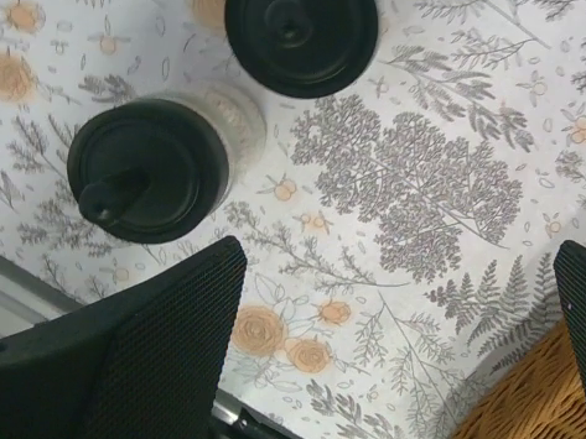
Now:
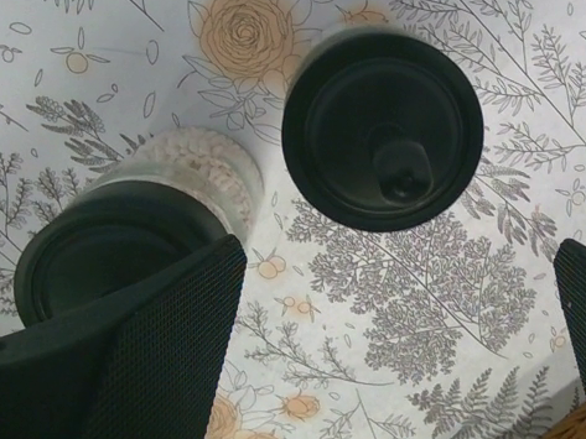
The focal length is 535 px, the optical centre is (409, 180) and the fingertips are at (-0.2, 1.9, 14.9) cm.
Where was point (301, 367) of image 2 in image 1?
[327, 276]
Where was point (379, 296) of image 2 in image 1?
[380, 203]
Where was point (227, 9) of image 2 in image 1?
out of view
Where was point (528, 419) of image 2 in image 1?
[542, 306]
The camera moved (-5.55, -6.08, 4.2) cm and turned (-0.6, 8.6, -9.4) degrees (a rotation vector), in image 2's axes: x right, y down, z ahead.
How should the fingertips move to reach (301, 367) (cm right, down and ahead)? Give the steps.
Match in image 1: (327, 276)
Lens distortion: small
Corrected for the turn = (327, 276) rotated by (0.6, -8.6, 9.4) degrees = (228, 252)
Disparity in y = 252 - 367 = -115 px
Pixels from centre = 252 - 180 = 72 px
Depth = (focal length · move down - pixels from centre · move ahead) / disparity = (535 · (-6.08) - 72 · 4.2) / (-115) = (-3252.8 - 302.4) / (-115) = -3555.2 / (-115) = 30.9 cm
Right of the camera = (x - centre x) · depth / focal length = (301 - 409) · 30.9 / 535 = -6.2 cm
Down from the camera = (y - centre y) · depth / focal length = (367 - 180) · 30.9 / 535 = 10.8 cm
From the fingertips = (right, down, depth) - fingertips = (-6.2, 10.8, 30.9) - (-0.2, 1.9, 14.9) = (-6.0, 8.9, 16.0) cm
Is that point where the fingertips would close? no
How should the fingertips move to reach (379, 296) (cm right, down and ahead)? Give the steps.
Match in image 1: (380, 203)
Lens distortion: small
Corrected for the turn = (380, 203) rotated by (0.6, -8.6, 9.4) degrees = (296, 186)
Disparity in y = 186 - 296 = -110 px
Pixels from centre = 186 - 180 = 6 px
Depth = (focal length · move down - pixels from centre · move ahead) / disparity = (535 · (-6.08) - 6 · 4.2) / (-110) = (-3252.8 - 25.2) / (-110) = -3278 / (-110) = 29.8 cm
Right of the camera = (x - centre x) · depth / focal length = (379 - 409) · 29.8 / 535 = -1.7 cm
Down from the camera = (y - centre y) · depth / focal length = (296 - 180) · 29.8 / 535 = 6.5 cm
From the fingertips = (right, down, depth) - fingertips = (-1.7, 6.5, 29.8) - (-0.2, 1.9, 14.9) = (-1.5, 4.6, 14.9) cm
Is that point where the fingertips would close? no
